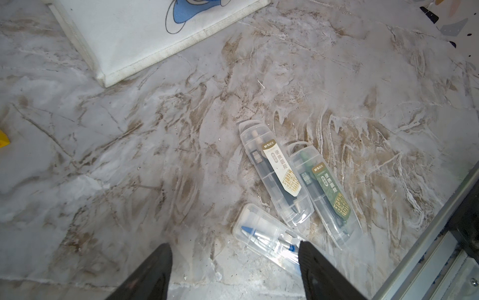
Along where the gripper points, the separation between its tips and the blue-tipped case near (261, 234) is 81 millimeters.
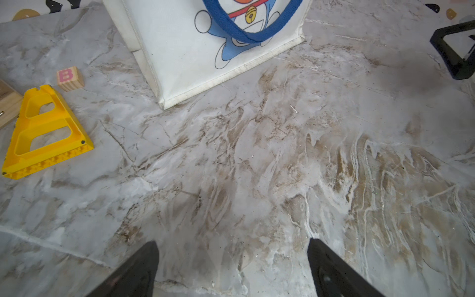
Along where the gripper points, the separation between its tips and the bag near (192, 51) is 205 millimeters.
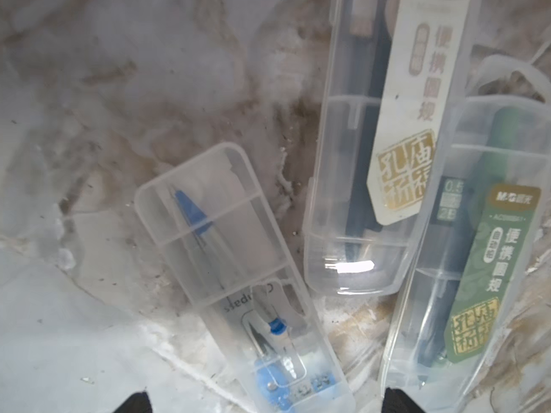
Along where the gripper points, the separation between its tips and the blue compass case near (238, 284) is 42 millimeters.
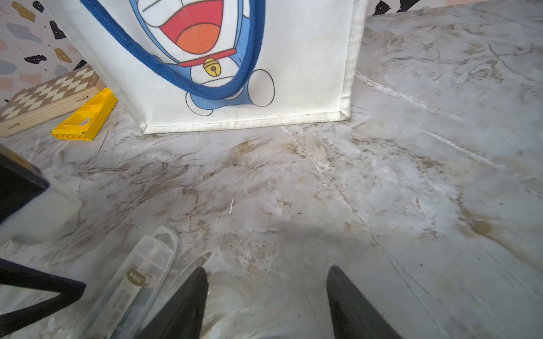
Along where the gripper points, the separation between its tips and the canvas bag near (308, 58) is 159 millimeters.
